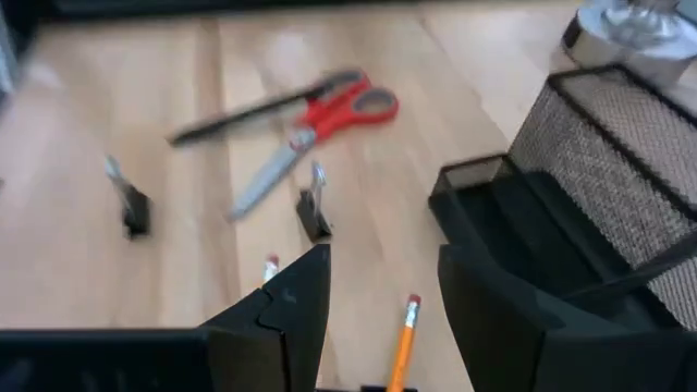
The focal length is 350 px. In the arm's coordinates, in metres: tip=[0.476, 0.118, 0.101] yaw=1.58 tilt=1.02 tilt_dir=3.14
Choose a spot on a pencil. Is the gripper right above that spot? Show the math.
Pencil: at (403, 348)
Going straight down, the gripper lands at: (365, 351)
Offset right in the image ≈ 0.021 m
Offset up in the image ≈ 0.002 m
Image right, in the arm's axes = (cos(yaw), sin(yaw)) = (cos(1.58), sin(1.58)) = (-0.009, 1.000)
Image up, in the arm's axes = (-sin(yaw), cos(yaw)) = (-1.000, -0.009)
Move = offset right × image right + offset up × image up = 0.021 × (-0.009, 1.000) + 0.002 × (-1.000, -0.009) = (-0.002, 0.021) m
Target = tip + move = (0.476, 0.118) + (-0.002, 0.021) = (0.474, 0.139) m
Distance to move = √((-0.002)² + 0.021²) = 0.021 m
Lined up (within 0.02 m)? 0.021 ≥ 0.02, so no
